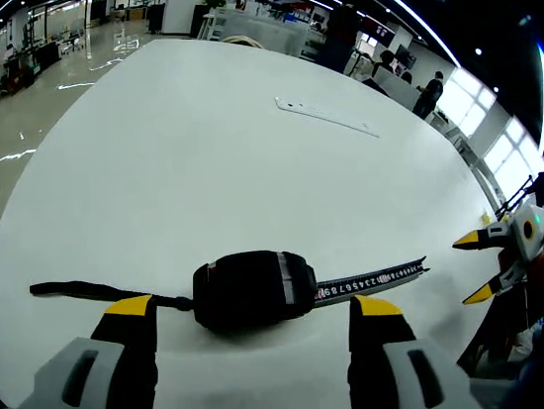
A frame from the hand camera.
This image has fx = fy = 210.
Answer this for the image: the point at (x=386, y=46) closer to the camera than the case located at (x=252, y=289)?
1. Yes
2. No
2.
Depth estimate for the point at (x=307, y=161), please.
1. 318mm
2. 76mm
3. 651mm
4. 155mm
1.
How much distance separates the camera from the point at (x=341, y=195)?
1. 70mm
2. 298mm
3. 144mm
2.
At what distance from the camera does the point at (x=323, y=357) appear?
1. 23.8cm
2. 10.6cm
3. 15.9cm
3.
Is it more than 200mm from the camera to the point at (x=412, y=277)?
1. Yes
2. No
1.
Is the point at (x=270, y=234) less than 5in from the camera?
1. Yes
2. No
2.
